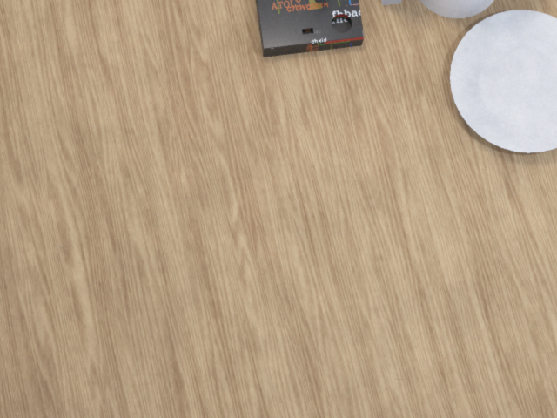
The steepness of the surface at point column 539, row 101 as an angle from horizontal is 0 degrees.
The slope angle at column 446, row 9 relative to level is 86 degrees.
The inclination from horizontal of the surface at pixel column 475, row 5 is 87 degrees.
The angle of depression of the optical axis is 78 degrees.
